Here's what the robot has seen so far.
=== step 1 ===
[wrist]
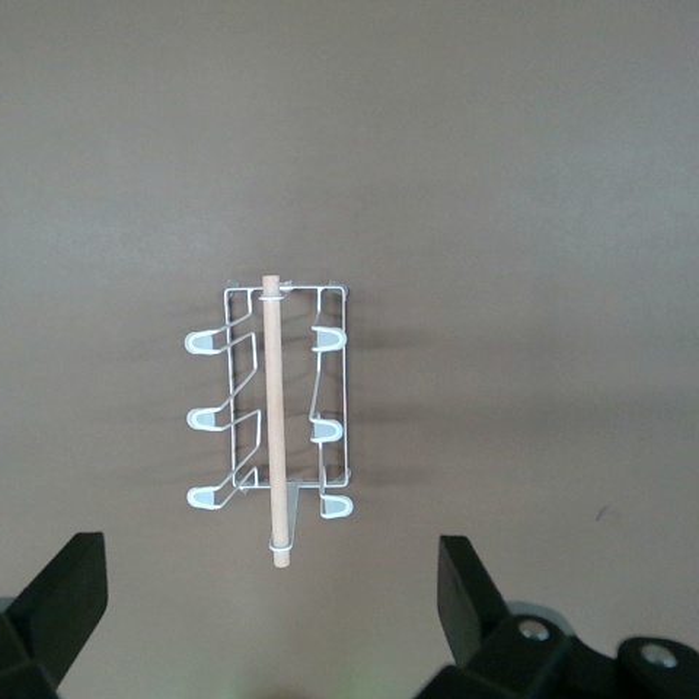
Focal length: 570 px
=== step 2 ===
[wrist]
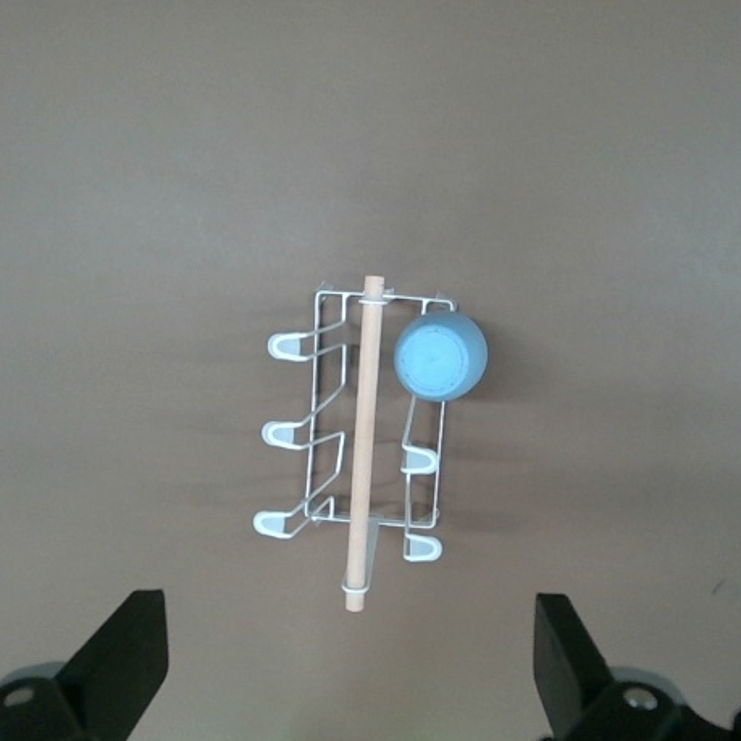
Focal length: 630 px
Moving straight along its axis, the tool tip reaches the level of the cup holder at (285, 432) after 313 millimetres.
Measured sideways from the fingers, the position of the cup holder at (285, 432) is 69 millimetres left.
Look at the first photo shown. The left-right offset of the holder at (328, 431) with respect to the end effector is 28 millimetres right.
